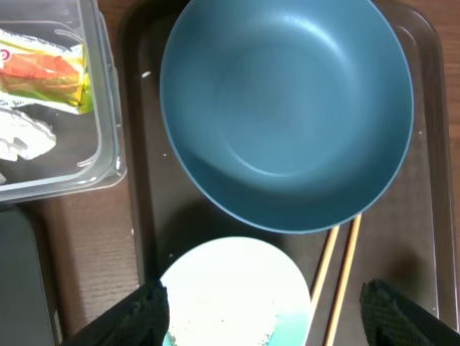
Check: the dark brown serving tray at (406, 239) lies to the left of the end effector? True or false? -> false
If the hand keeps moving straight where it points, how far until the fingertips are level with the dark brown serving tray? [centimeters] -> 19.9
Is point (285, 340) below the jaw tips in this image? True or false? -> true
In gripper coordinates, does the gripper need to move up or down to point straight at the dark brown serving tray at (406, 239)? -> down
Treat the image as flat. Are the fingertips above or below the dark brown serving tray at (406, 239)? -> below
